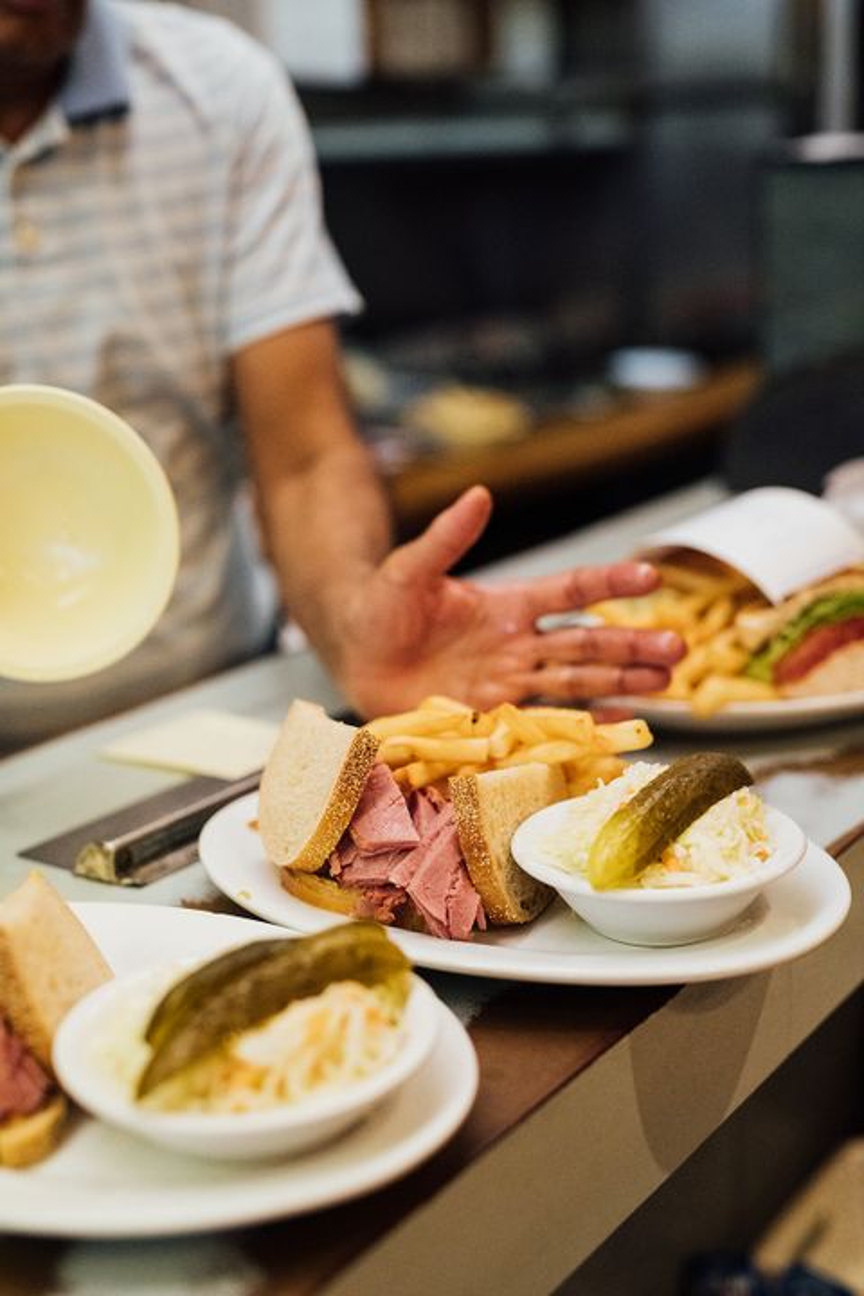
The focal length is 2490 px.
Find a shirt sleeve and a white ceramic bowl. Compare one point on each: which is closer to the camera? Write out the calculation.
Shirt sleeve: pixel (278, 222), depth ≈ 186.8 cm
White ceramic bowl: pixel (220, 1127), depth ≈ 89.3 cm
Depths: 89.3 < 186.8
Answer: white ceramic bowl
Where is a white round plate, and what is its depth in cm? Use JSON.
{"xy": [557, 927], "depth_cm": 110.9}
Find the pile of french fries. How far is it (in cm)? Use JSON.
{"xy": [504, 742], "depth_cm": 117.7}
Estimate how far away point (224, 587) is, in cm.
192.9
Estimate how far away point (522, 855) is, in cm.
108.3
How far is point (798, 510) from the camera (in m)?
1.482
